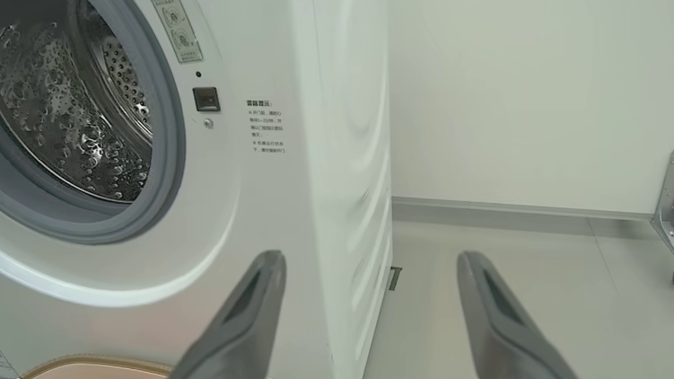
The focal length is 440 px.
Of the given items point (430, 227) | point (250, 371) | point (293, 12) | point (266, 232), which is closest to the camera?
point (250, 371)

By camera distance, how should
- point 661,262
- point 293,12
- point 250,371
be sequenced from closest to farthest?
1. point 250,371
2. point 293,12
3. point 661,262

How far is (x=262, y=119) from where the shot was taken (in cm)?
39.6

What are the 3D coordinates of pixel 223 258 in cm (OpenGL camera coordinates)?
(-12.2, -7.2, -46.5)

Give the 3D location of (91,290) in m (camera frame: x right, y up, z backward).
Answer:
(-0.318, -0.129, -0.556)

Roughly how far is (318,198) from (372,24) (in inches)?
13.23

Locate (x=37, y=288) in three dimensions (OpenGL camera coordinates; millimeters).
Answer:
(-390, -127, -559)

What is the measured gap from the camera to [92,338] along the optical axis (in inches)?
22.62

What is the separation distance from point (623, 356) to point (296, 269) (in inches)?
24.18

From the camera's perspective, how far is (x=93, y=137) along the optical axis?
812mm

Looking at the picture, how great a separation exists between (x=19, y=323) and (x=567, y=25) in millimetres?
1062

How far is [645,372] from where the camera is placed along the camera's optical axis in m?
0.650

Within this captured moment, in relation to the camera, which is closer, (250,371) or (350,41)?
(250,371)

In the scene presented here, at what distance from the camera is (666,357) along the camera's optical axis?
0.674 meters

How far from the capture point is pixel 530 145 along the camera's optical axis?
97.3 centimetres

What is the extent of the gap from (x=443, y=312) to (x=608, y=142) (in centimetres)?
51.2

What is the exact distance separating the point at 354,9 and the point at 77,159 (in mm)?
531

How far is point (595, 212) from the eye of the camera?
0.994 meters

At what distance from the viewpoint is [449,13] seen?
920 mm

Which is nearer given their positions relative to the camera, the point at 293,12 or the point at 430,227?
the point at 293,12

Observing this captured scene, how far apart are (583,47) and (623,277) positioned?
0.477 metres

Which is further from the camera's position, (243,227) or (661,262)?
(661,262)

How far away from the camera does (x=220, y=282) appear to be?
484 millimetres
